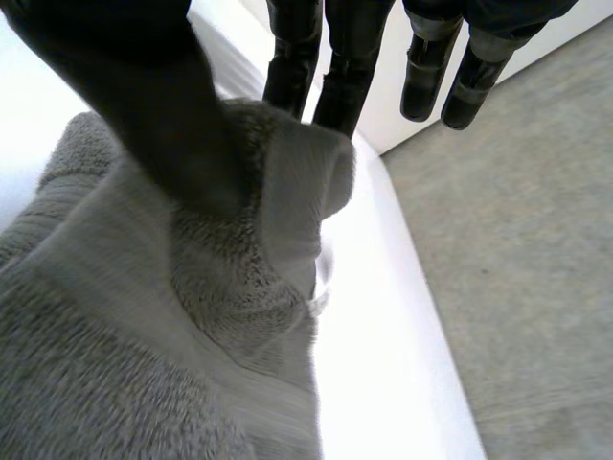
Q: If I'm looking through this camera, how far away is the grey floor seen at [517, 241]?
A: The grey floor seen at [517, 241] appears at a camera distance of 62.5 centimeters.
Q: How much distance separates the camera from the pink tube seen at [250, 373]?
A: I can't spot any pink tube.
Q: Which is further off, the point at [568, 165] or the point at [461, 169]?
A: Between the point at [568, 165] and the point at [461, 169], the object deeper in the scene is the point at [461, 169].
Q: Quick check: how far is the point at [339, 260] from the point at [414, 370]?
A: Measured point to point, the point at [339, 260] and the point at [414, 370] are 16.6 centimeters apart.
